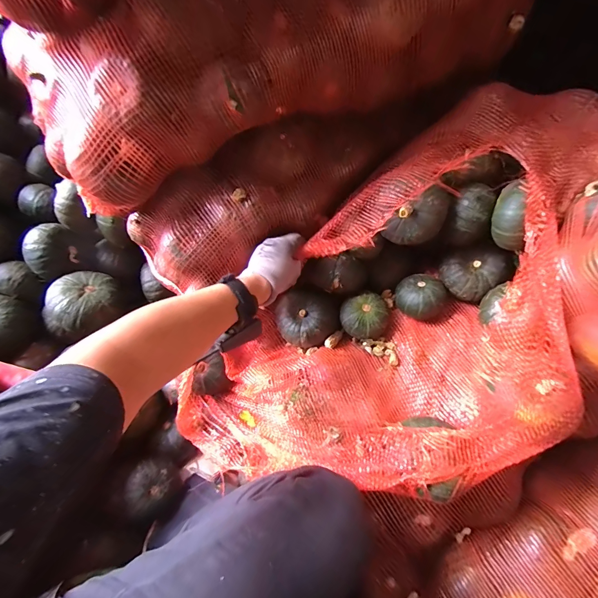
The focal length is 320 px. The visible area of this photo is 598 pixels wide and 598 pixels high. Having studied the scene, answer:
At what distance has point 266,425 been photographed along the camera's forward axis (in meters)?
0.532

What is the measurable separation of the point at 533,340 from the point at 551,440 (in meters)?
0.121

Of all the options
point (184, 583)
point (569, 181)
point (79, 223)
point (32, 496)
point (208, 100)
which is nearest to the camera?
point (32, 496)

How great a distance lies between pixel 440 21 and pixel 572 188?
290mm

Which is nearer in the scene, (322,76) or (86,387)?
(86,387)

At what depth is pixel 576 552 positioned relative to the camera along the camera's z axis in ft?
1.427

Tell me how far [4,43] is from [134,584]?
71.6 centimetres

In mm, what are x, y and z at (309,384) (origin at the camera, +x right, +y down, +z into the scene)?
(16, 138, 519)

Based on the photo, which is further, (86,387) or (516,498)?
(516,498)

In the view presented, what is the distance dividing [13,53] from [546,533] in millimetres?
1017

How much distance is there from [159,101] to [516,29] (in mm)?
518

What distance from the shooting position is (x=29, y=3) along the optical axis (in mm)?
379

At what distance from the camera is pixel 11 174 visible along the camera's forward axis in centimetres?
61.2

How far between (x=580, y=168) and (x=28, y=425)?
668 millimetres

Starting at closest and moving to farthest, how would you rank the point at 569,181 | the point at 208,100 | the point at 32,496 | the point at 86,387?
the point at 32,496, the point at 86,387, the point at 208,100, the point at 569,181

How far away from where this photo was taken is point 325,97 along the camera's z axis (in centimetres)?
46.5

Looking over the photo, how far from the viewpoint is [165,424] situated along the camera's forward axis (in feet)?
1.992

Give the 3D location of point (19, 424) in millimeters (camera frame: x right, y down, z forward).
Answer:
(-173, 78, 199)

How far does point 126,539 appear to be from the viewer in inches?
22.26

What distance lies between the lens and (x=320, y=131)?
49.2 centimetres

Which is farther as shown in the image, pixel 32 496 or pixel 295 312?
pixel 295 312

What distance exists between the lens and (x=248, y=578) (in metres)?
0.318

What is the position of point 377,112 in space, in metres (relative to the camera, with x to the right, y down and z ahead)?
(0.120, -0.285, 0.489)
